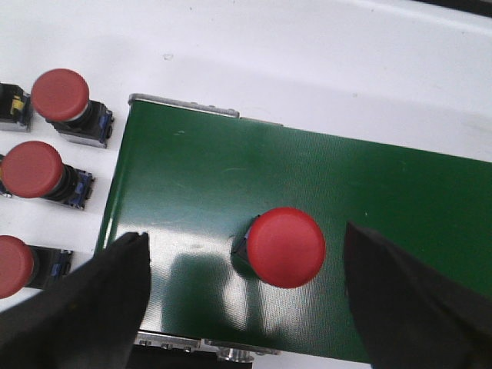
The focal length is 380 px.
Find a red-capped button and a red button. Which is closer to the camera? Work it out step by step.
Red-capped button: pixel (31, 165), depth ≈ 24.4 cm
Red button: pixel (286, 241), depth ≈ 14.9 cm
Comparison: 14.9 < 24.4
Closer: red button
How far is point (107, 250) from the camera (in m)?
0.097
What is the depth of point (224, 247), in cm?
25.0
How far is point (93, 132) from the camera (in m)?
0.294
